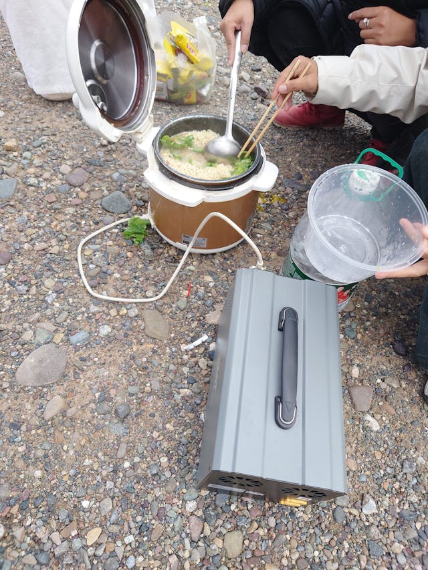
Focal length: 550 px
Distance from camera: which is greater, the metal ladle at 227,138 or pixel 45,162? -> Pixel 45,162.
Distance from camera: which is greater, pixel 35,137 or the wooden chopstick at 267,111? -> Pixel 35,137.
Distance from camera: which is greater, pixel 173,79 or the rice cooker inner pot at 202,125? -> Pixel 173,79.
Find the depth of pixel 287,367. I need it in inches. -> ~31.0 in.
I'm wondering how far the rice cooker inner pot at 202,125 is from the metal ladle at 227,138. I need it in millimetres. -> ~89 mm.
